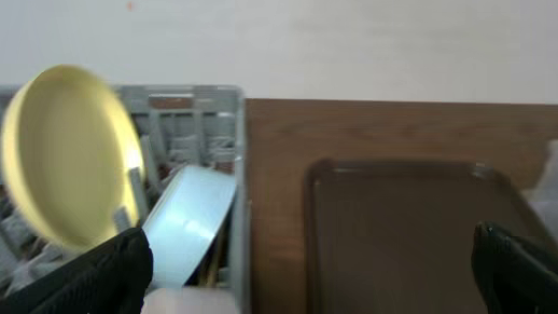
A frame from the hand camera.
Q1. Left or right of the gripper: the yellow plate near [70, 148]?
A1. left

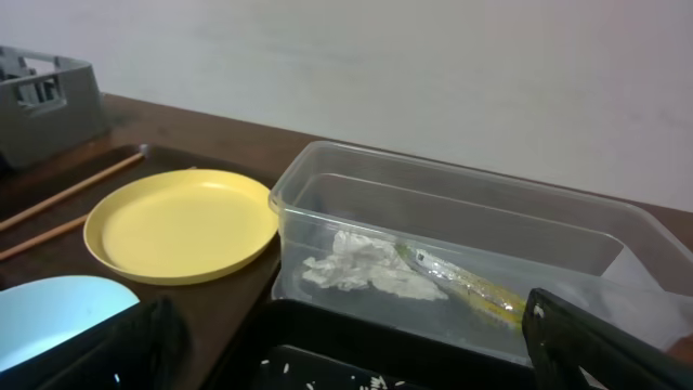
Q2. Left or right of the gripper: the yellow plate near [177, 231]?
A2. left

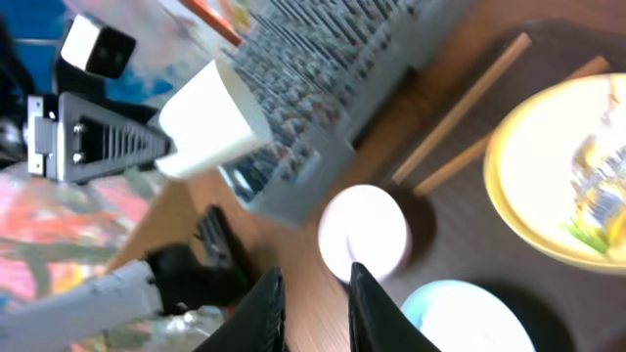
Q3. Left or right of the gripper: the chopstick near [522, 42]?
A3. right

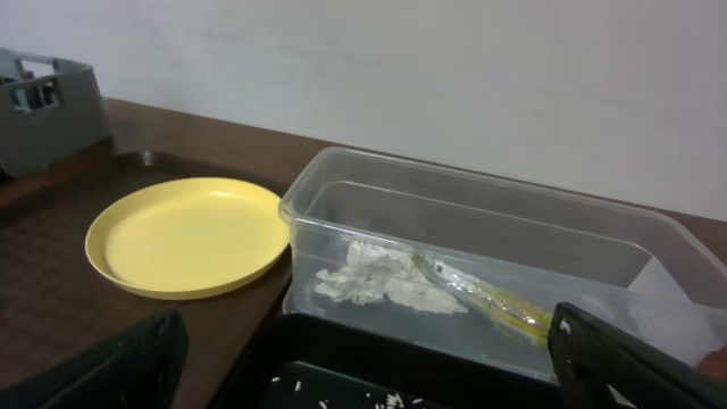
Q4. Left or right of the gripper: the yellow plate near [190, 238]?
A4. left

